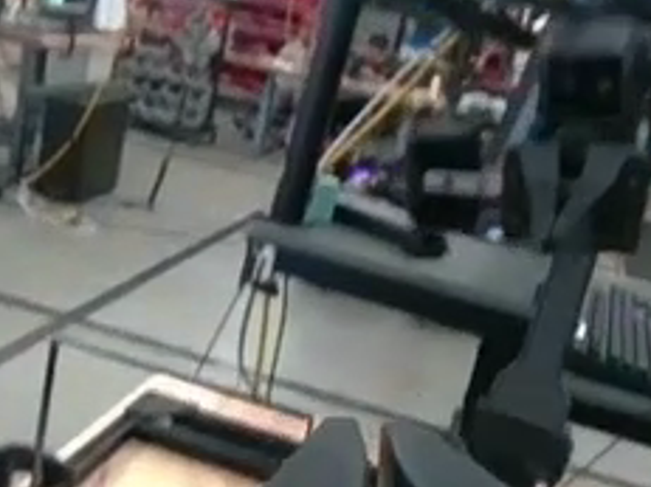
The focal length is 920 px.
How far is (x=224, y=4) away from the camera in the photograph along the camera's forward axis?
192.70 inches

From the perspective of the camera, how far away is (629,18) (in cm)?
47.8

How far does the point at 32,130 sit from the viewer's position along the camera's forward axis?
4.534 m

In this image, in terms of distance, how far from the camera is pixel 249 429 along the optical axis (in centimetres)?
88.3

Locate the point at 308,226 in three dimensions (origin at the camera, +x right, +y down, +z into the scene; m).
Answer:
(-0.026, -0.023, 1.343)

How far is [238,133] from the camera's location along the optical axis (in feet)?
17.451

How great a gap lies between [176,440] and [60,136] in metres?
4.018

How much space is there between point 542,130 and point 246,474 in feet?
1.505

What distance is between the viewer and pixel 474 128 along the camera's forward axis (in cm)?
51.7

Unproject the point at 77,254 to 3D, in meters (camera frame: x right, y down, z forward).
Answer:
(-1.020, 0.049, 3.719)

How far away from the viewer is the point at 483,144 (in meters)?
0.518

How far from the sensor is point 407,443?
0.316ft

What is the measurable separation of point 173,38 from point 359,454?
16.545 feet

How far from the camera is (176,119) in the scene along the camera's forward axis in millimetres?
5073

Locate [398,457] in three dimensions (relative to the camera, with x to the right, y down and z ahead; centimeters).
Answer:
(0.7, 2.2, 9.2)
